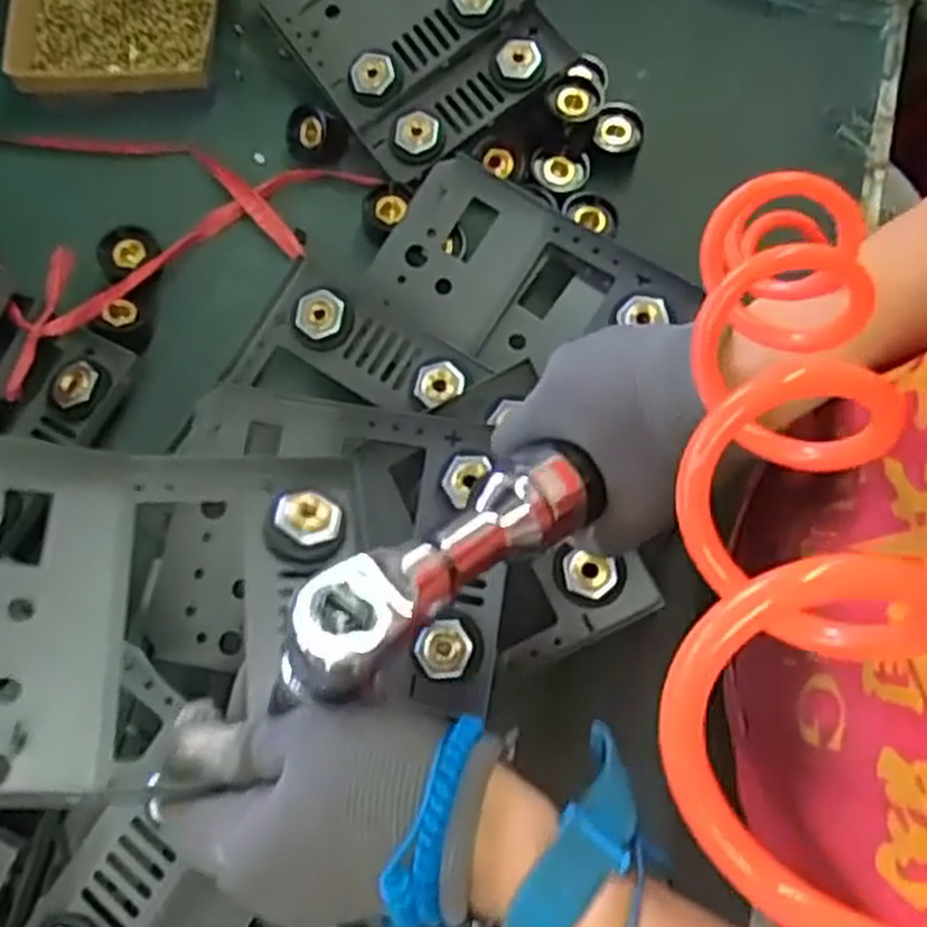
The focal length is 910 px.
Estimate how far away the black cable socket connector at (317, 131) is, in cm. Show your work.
Edges: (286, 134), (348, 134)
Actual size ~ 4.3 cm
Size in pixels = 348 - 286 = 62 px
Depth = focal length * actual size / size in pixels = 910 * 4.3 / 62 = 63.1 cm
